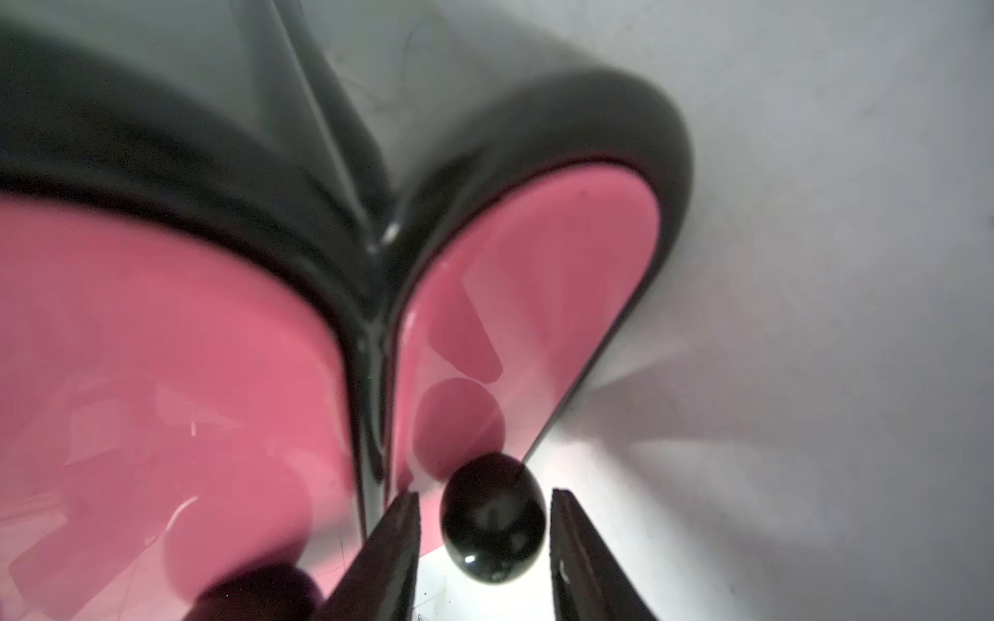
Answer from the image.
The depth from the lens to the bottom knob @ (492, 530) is 8.7 cm.
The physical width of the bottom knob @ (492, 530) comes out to 2.8 cm.
